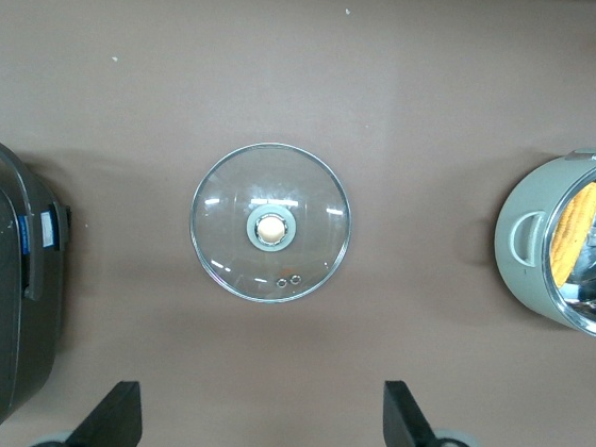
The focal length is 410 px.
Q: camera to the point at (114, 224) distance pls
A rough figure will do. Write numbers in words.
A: sixty-one centimetres
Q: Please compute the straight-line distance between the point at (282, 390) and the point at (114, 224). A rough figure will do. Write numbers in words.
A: thirty-seven centimetres
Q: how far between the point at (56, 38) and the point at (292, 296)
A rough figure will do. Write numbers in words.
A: fifty centimetres
